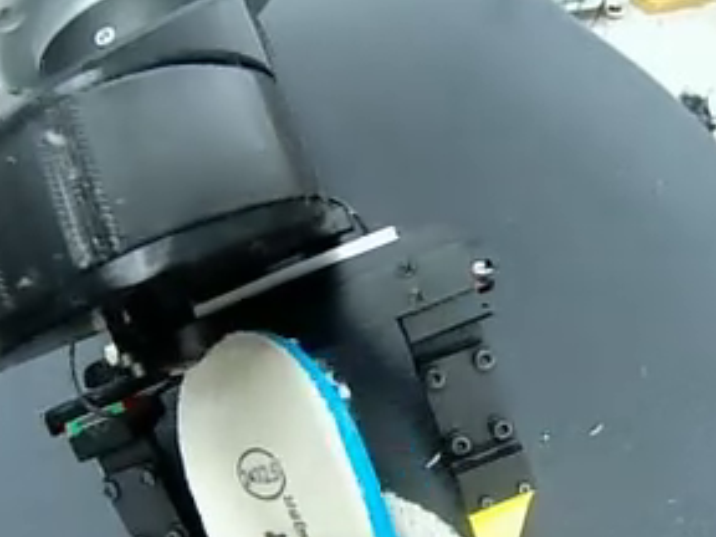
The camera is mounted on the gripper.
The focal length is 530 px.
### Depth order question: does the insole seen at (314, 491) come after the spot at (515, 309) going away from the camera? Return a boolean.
False

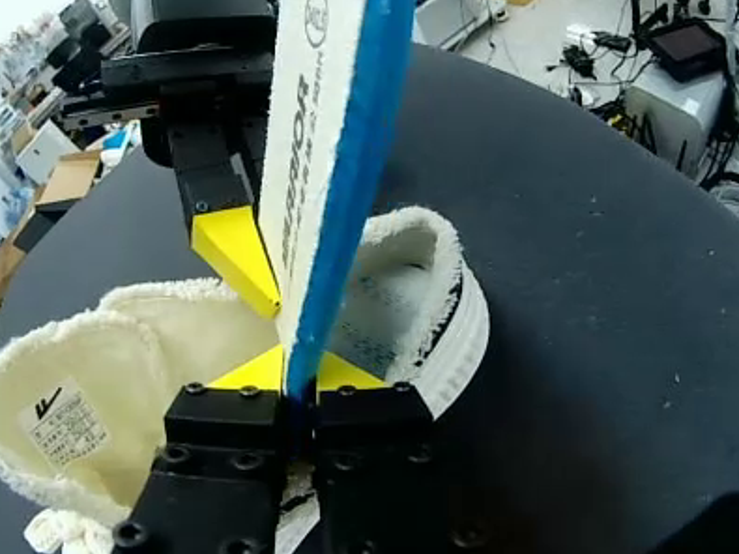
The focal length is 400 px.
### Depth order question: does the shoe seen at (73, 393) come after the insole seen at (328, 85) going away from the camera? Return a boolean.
True

